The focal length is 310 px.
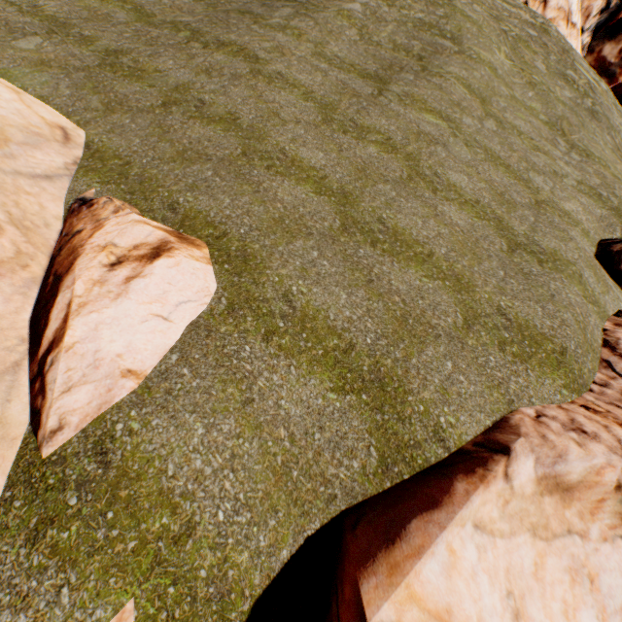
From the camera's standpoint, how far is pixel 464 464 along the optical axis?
13.2 feet

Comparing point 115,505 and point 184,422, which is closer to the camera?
point 115,505

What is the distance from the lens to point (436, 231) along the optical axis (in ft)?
23.2

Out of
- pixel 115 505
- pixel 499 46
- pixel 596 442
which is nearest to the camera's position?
pixel 115 505

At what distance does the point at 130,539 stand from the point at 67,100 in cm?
992

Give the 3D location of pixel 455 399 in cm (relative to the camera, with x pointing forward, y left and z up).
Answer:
(484, -224, -138)

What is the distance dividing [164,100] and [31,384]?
7898mm

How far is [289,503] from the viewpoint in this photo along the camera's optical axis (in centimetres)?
364

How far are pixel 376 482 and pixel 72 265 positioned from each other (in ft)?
16.7

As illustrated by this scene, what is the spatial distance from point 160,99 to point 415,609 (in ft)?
36.3

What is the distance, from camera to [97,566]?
286 cm

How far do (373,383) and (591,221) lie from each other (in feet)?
34.8

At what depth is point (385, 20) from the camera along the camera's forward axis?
45.7ft

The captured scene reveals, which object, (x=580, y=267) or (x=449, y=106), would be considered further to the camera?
(x=449, y=106)

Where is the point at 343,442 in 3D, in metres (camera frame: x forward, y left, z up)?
(4.18, -0.44, -1.77)

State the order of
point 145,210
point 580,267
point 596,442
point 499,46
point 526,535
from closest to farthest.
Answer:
point 526,535 → point 596,442 → point 145,210 → point 580,267 → point 499,46

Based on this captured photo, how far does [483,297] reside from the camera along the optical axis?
6.23 m

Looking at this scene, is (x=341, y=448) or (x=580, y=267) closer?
(x=341, y=448)

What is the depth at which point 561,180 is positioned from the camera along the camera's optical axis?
1081cm

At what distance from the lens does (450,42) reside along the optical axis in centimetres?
1392

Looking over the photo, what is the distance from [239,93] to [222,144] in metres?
2.69

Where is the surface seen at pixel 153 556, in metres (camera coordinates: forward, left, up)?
(3.02, 1.53, -2.38)

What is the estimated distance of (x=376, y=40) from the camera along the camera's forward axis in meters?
12.9
